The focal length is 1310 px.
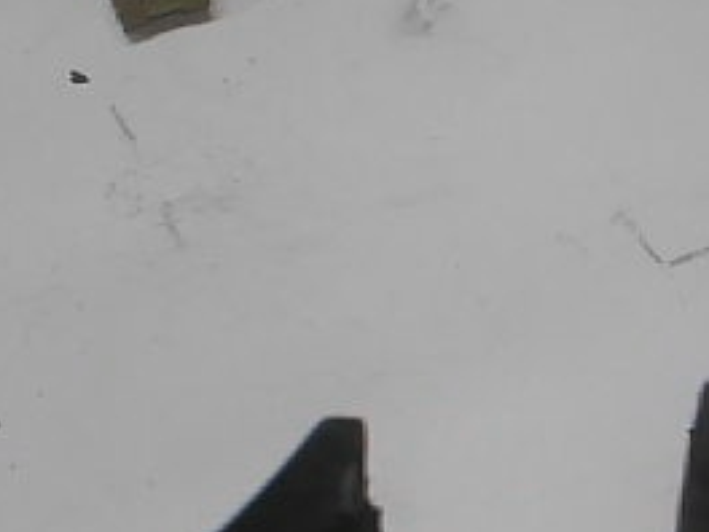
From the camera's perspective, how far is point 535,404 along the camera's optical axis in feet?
1.285

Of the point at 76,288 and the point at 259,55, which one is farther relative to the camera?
the point at 259,55

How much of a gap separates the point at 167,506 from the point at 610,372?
13.4 centimetres

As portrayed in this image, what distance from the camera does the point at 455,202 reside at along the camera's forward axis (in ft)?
1.451

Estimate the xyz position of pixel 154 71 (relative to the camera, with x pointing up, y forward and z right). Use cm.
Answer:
(7.1, 49.3, -7.2)

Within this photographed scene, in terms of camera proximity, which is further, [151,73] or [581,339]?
[151,73]

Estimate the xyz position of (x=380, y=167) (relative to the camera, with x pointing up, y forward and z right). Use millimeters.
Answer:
(34, 455, 9)

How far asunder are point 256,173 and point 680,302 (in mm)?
151

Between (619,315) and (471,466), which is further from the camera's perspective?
(619,315)

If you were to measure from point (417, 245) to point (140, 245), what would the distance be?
89 millimetres

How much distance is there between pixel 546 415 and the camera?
1.277 feet

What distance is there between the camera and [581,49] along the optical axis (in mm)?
483

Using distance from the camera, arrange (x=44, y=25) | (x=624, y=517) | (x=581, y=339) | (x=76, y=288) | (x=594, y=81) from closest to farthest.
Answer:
(x=624, y=517) < (x=581, y=339) < (x=76, y=288) < (x=594, y=81) < (x=44, y=25)

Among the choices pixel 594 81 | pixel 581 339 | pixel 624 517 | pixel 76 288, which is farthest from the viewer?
pixel 594 81

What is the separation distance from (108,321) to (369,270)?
3.19 inches

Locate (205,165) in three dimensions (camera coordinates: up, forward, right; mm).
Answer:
(35, 463, -50)

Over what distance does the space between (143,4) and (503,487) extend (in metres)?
0.231

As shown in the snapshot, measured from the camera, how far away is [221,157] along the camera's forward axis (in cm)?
46.4

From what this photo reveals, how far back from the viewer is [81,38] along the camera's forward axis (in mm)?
506

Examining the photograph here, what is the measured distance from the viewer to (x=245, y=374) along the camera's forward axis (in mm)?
408

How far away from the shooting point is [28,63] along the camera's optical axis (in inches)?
19.67

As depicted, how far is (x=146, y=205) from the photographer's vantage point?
45.3cm

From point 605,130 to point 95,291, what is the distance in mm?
179
